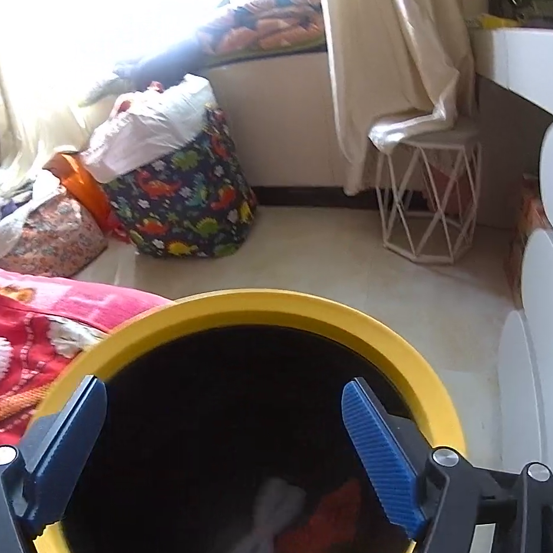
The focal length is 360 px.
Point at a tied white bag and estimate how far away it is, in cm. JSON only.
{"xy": [160, 123], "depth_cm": 102.6}
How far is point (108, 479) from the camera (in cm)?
24.4
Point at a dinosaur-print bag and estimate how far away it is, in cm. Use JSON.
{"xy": [186, 203], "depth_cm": 117.5}
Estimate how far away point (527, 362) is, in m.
0.47
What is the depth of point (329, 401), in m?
0.28
